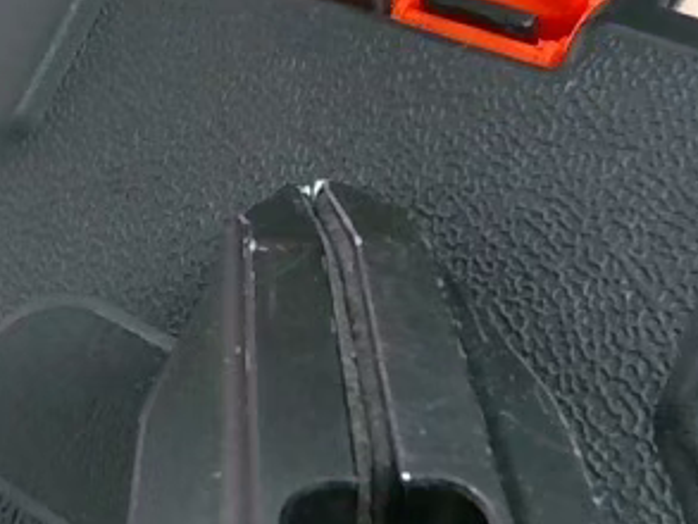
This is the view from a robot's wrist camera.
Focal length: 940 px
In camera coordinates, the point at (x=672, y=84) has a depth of 10.3cm.
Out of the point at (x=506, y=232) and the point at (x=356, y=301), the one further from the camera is the point at (x=506, y=232).
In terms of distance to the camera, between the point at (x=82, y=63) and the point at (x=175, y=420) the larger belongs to the point at (x=82, y=63).
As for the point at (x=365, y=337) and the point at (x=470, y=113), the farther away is the point at (x=470, y=113).
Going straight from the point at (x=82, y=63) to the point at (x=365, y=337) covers 6.6cm.
